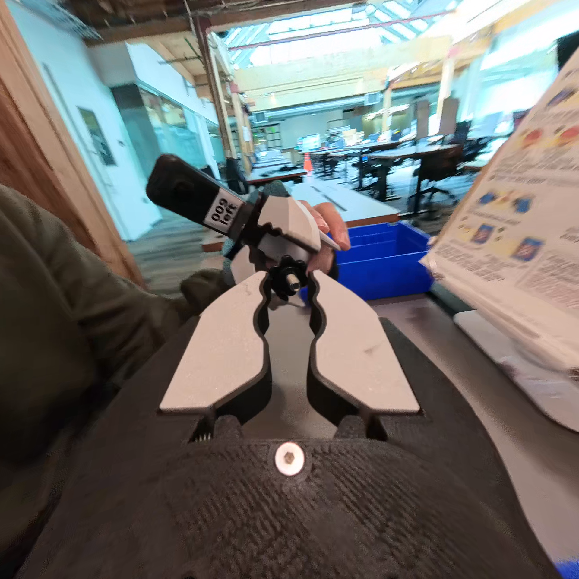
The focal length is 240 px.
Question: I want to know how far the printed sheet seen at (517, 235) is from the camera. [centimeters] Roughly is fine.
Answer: 30

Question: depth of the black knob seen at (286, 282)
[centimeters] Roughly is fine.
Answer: 14

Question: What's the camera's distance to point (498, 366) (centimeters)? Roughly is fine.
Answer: 35

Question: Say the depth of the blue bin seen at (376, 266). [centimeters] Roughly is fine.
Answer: 48

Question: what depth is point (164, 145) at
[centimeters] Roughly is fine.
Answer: 494

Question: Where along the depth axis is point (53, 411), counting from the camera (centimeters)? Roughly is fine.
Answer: 30

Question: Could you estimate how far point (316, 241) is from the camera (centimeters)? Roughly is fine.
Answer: 14

